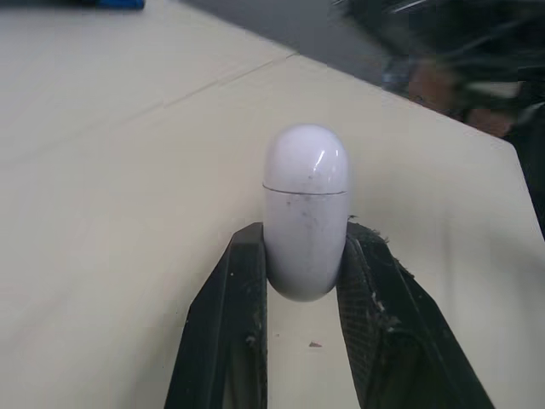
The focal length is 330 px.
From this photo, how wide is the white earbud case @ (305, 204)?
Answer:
20 millimetres
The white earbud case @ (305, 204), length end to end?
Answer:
42 millimetres
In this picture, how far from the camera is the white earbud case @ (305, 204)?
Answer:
71 millimetres
